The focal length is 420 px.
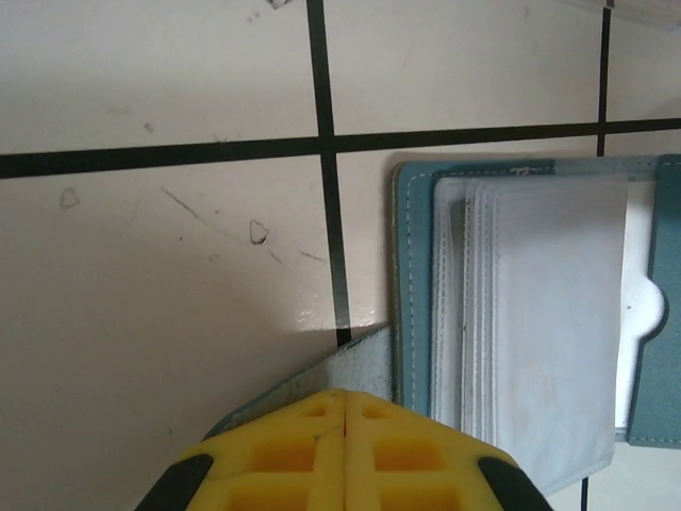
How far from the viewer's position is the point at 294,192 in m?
0.09

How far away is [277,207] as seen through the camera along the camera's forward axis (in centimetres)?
9.2

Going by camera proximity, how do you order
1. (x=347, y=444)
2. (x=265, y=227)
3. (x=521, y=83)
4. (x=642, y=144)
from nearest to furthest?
(x=347, y=444) < (x=265, y=227) < (x=521, y=83) < (x=642, y=144)

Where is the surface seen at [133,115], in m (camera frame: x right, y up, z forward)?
(-0.038, 0.026, 0.077)

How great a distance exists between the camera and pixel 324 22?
90 mm

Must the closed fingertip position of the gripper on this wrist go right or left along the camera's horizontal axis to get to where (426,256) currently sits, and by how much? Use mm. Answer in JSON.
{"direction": "right", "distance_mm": 21}

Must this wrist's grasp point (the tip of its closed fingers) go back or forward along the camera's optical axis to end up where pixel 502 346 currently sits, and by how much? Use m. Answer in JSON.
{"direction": "forward", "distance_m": 0.019}

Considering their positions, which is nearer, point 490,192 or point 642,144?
point 490,192

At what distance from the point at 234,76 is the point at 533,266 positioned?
0.09 meters

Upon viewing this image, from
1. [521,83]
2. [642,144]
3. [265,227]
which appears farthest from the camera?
[642,144]

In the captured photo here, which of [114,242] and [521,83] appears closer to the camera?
[114,242]

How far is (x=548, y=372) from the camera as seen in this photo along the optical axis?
0.399 feet

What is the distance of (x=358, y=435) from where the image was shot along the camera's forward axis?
70 millimetres

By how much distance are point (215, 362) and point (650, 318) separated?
146mm

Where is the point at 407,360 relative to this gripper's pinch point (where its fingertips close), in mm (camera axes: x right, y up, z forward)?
(16, 8, 14)

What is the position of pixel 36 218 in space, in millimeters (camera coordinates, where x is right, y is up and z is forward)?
(-53, 7, 73)

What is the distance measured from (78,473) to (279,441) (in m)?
0.04

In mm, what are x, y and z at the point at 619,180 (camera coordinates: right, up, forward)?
(87, 24, 129)

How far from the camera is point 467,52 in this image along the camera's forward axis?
10.8 cm

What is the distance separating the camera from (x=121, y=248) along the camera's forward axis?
7.9 cm

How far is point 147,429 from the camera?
0.09 m

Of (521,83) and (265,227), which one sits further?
(521,83)

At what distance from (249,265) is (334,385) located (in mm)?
37

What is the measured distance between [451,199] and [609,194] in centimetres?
5.7

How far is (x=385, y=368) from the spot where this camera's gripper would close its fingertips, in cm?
2.0

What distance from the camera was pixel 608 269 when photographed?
0.13m

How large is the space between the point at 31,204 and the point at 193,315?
0.114 feet
